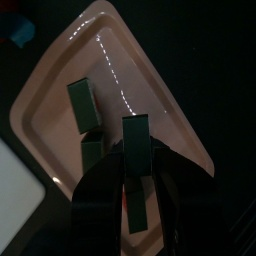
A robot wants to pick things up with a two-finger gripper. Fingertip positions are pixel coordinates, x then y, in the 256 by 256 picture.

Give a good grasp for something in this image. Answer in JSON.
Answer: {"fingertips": [[68, 113], [107, 97]]}

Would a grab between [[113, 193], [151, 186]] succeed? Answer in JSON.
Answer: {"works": true}

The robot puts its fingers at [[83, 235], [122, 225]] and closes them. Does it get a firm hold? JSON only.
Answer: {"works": false, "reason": "finger_hits_object"}

